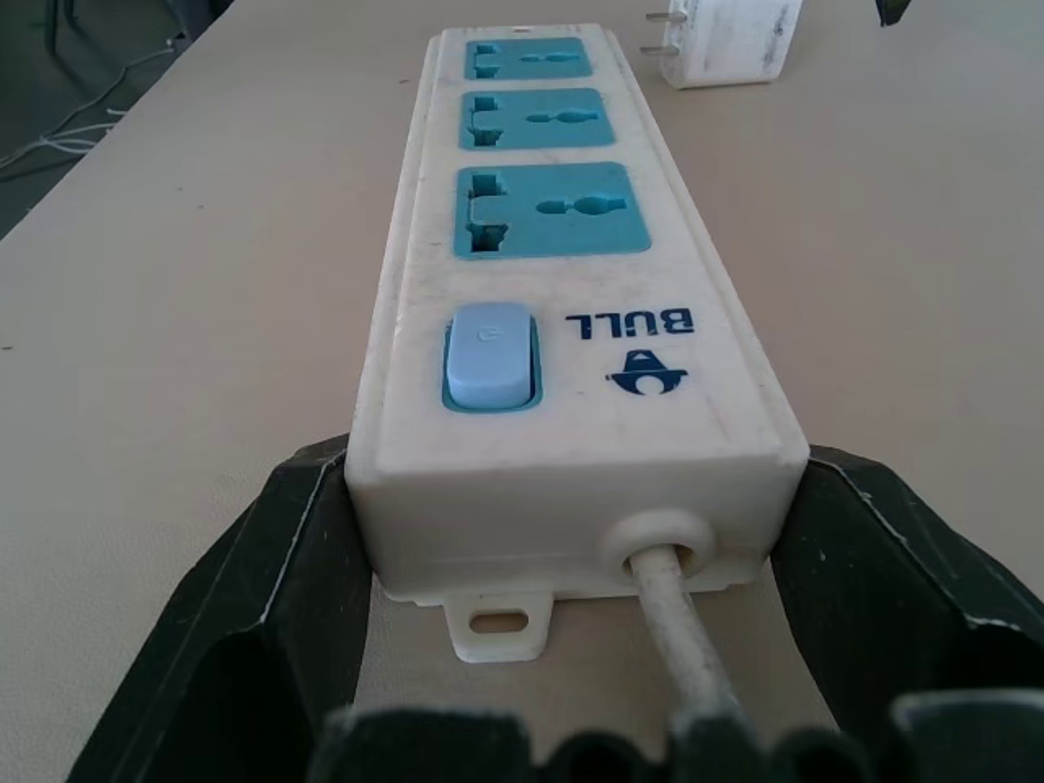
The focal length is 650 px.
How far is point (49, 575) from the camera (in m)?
0.114
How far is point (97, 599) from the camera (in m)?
0.111
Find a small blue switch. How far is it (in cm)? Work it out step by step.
Location: (491, 349)
Edge pixels: (447, 356), (530, 356)
Apparent size = 530 - 447 = 83 px
Real size ≈ 1.1 cm
Distance = focal length · real size / apparent size = 650 · 1.1 / 83 = 8.6 cm
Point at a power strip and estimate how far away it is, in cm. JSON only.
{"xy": [571, 408], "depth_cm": 8.1}
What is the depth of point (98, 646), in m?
0.106
